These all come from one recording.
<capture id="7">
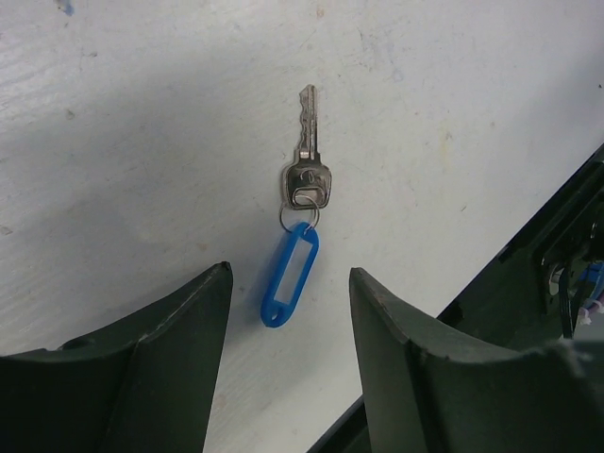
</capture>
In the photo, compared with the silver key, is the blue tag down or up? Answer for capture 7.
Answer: Down
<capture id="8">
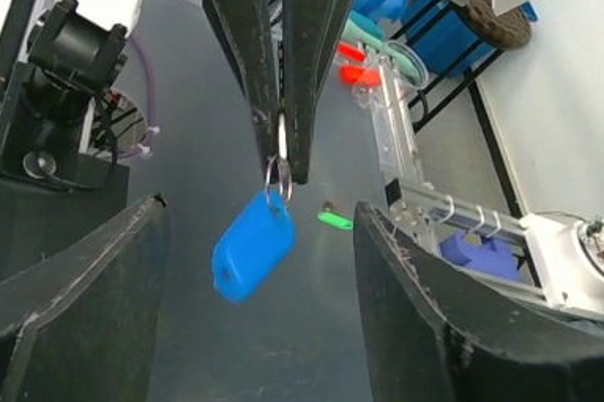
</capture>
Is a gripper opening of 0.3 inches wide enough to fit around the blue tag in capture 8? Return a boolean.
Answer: False
